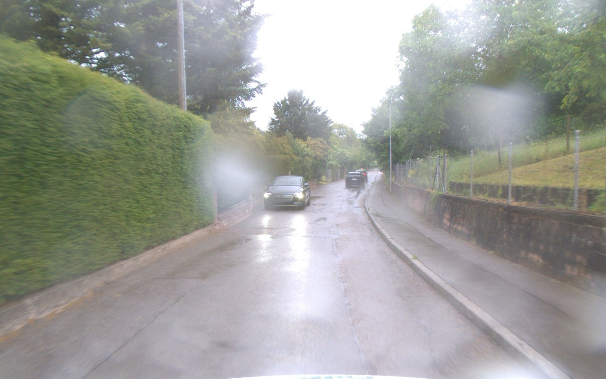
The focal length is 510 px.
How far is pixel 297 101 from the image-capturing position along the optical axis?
4621 cm

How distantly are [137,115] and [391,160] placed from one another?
2794 cm

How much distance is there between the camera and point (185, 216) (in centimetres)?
1132

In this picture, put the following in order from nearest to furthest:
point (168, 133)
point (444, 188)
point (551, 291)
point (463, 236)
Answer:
point (551, 291) → point (168, 133) → point (463, 236) → point (444, 188)

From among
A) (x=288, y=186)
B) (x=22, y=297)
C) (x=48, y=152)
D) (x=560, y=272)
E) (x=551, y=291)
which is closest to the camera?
(x=22, y=297)

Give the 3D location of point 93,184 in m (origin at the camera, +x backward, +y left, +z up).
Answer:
(-6.79, 2.85, 0.03)

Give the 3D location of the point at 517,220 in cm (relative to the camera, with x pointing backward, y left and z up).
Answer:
(-912, -375, -59)

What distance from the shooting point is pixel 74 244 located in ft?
20.7

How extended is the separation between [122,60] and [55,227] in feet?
45.1

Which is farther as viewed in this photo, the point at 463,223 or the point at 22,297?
the point at 463,223

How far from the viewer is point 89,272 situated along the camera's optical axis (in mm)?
6782

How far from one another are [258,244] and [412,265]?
409 centimetres

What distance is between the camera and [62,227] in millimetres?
6040

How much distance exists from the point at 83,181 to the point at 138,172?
1.83 m

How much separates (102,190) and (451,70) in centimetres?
1977

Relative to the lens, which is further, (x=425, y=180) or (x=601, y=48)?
(x=425, y=180)

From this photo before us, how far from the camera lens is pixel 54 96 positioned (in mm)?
5553

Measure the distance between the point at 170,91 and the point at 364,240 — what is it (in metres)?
10.9

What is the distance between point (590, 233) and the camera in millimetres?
6682

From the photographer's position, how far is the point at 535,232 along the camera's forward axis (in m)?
8.28

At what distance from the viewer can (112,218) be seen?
739cm

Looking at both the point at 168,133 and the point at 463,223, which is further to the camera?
the point at 463,223

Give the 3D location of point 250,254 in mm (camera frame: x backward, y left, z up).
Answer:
(-10614, 1198, -1341)
